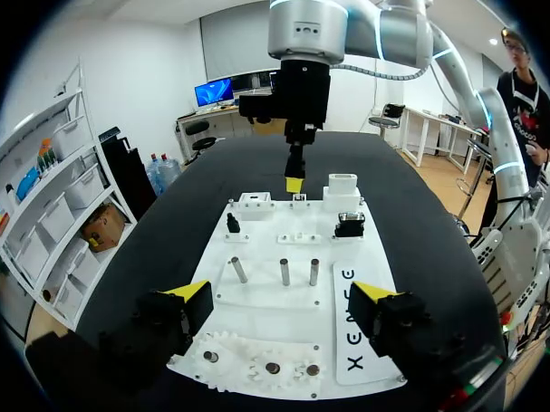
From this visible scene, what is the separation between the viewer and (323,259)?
0.230 m

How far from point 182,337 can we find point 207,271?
17.9 cm

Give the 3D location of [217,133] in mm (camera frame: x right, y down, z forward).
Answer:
(-915, -1165, 2815)

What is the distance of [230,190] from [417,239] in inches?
14.65

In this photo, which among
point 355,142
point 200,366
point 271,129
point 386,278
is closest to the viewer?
point 200,366

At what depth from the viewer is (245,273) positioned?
8.76 inches

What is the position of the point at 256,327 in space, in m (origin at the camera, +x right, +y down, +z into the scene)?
(-0.019, 0.124, 0.166)

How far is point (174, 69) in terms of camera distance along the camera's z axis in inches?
76.15

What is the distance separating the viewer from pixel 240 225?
0.301m

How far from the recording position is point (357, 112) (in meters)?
2.421

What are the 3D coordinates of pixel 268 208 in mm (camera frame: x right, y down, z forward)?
(-11, 5, 319)

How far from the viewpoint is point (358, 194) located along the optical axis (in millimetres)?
284

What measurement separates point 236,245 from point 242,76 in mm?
3236

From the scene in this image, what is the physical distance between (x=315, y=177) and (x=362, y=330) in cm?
36.6

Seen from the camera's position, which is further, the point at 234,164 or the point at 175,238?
the point at 234,164

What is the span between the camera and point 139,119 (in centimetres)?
161.4

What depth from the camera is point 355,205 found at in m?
0.289

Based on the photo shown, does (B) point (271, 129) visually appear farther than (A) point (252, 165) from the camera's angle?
Yes

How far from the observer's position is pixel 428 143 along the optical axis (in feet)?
6.942

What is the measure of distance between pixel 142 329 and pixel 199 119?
9.608ft

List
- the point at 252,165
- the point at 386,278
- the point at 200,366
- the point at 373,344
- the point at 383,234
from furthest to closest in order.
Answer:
the point at 252,165
the point at 383,234
the point at 386,278
the point at 200,366
the point at 373,344

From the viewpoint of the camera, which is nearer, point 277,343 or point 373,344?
point 373,344

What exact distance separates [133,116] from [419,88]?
11.541 ft
